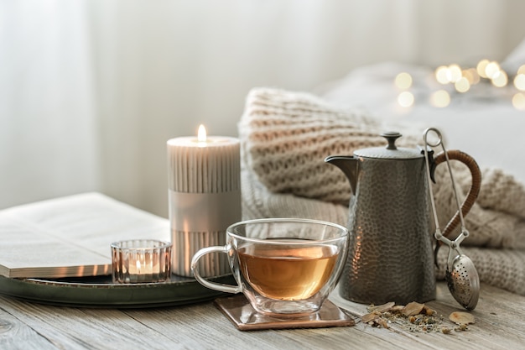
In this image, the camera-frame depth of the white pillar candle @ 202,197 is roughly 99 cm.
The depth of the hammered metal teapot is 96 cm.
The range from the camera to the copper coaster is 90 cm.
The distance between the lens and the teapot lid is 97 cm.
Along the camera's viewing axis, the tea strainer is 96 cm out.
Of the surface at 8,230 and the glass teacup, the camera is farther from the surface at 8,230.
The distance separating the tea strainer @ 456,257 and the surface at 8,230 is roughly 44 cm.
